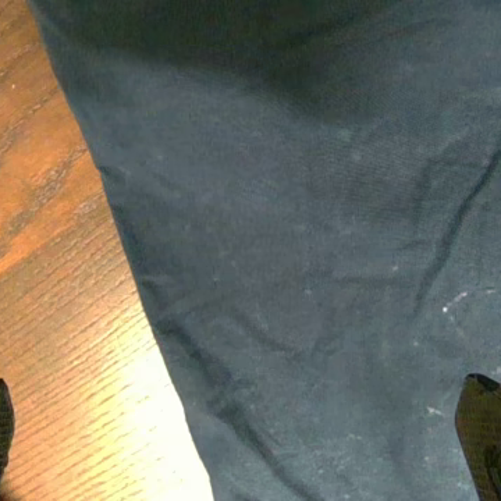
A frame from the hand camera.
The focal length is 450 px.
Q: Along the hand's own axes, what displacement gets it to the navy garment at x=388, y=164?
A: It's 5.9cm to the right, 2.9cm up and 9.6cm forward.
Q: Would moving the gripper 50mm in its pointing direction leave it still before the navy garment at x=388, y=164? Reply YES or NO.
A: YES.
